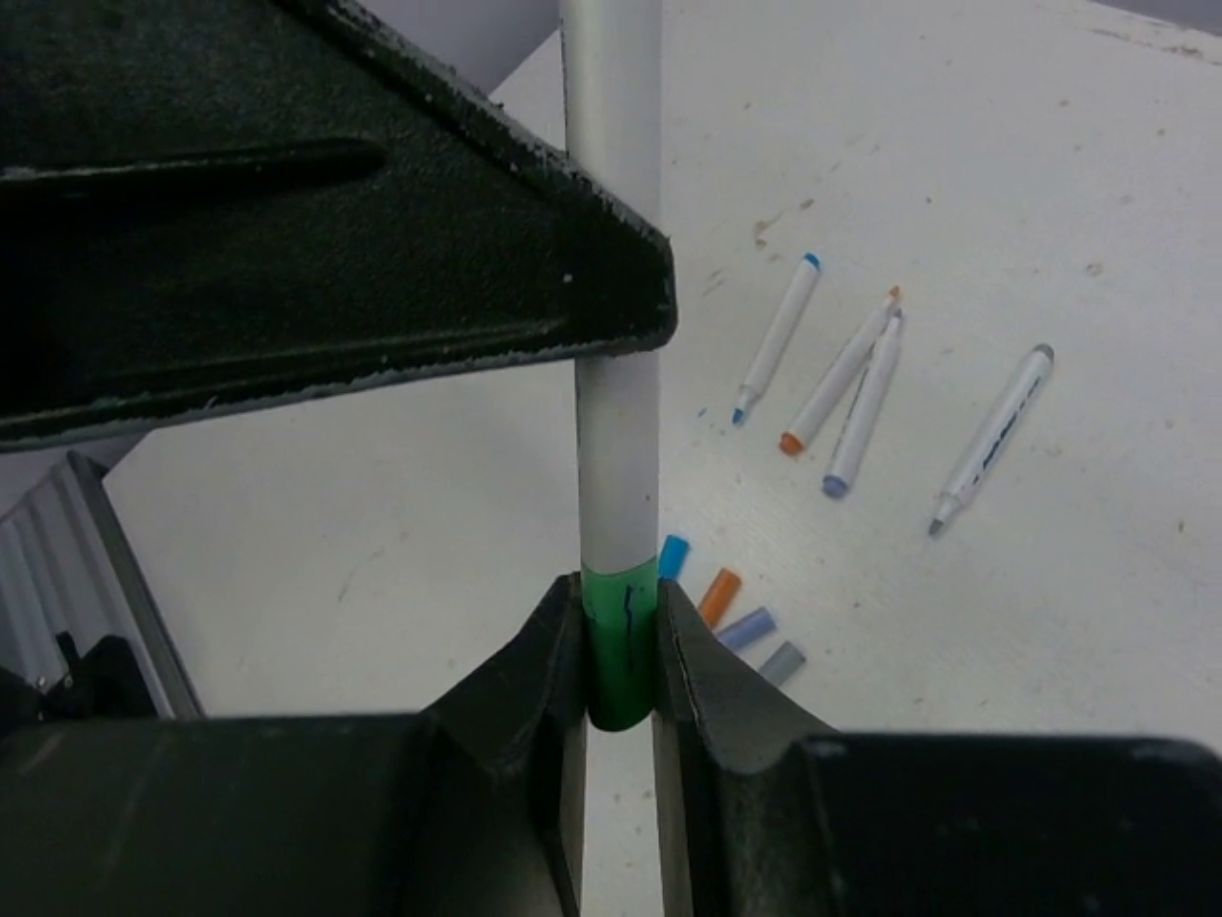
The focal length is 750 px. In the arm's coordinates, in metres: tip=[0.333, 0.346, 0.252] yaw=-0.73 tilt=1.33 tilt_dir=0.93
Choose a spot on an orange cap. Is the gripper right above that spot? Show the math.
Orange cap: pixel (722, 591)
Going straight down, the gripper lands at: (619, 560)
Error right in the image ≈ -0.031 m, after correcting for the viewing angle (in raw pixels, the point is right of the landing spot)
Error up in the image ≈ 0.058 m, after correcting for the viewing angle (in raw pixels, the point is below the landing spot)
Image right, in the arm's axes = (cos(yaw), sin(yaw)) = (cos(-0.73), sin(-0.73)) = (0.745, -0.667)
Image up, in the arm's axes = (-sin(yaw), cos(yaw)) = (0.667, 0.745)
Move = error right × image right + error up × image up = -0.031 × (0.745, -0.667) + 0.058 × (0.667, 0.745) = (0.016, 0.064) m
Goal = tip + move = (0.333, 0.346) + (0.016, 0.064) = (0.349, 0.410) m
Distance to move = √(0.016² + 0.064²) = 0.066 m
Lined up (within 0.02 m)? 0.066 ≥ 0.02, so no
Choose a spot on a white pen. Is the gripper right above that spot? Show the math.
White pen: pixel (982, 453)
Going straight down, the gripper lands at: (619, 560)
Error right in the image ≈ 0.101 m
Error up in the image ≈ 0.112 m
Image right, in the arm's axes = (cos(yaw), sin(yaw)) = (cos(-0.73), sin(-0.73)) = (0.745, -0.667)
Image up, in the arm's axes = (-sin(yaw), cos(yaw)) = (0.667, 0.745)
Move = error right × image right + error up × image up = 0.101 × (0.745, -0.667) + 0.112 × (0.667, 0.745) = (0.150, 0.016) m
Goal = tip + move = (0.333, 0.346) + (0.150, 0.016) = (0.483, 0.362) m
Distance to move = √(0.150² + 0.016²) = 0.151 m
Lined up (within 0.02 m)? 0.151 ≥ 0.02, so no
